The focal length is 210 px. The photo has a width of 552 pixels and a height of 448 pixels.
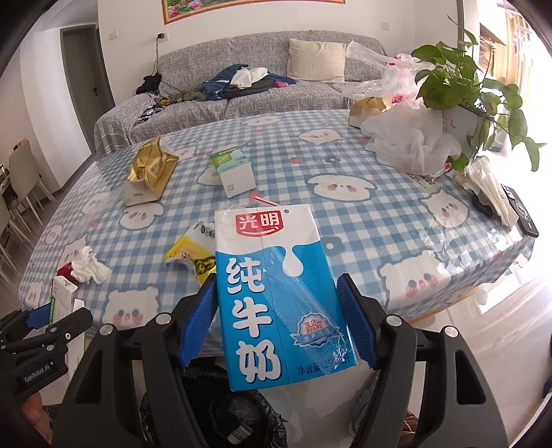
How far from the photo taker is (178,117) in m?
0.960

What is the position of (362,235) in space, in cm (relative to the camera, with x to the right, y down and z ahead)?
(10.0, 1.4, 25.1)

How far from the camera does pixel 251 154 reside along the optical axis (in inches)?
16.09

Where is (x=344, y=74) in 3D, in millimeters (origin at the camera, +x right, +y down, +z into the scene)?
(493, -1176, 1309)

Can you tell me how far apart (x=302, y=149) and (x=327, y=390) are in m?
0.628

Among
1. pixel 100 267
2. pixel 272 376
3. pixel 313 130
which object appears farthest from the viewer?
pixel 313 130

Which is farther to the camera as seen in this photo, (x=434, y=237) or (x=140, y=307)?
(x=434, y=237)

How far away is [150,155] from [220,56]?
1446mm

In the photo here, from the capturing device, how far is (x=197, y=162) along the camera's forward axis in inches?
16.20

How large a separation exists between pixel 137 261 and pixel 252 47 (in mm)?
1692

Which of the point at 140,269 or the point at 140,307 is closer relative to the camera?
the point at 140,307

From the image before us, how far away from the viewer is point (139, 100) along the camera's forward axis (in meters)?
1.068

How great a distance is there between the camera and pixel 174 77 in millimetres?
1216

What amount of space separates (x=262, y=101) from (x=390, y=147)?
84.8 cm

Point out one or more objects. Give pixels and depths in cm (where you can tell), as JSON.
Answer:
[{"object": "black bin bag", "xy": [228, 407]}, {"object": "grey sofa", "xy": [253, 102], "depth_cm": 97.0}, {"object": "potted plant", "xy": [459, 79]}, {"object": "black remote", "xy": [521, 214]}]

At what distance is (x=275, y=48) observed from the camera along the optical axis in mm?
1209

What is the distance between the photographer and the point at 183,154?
1.462 feet

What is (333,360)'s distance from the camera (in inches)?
3.32
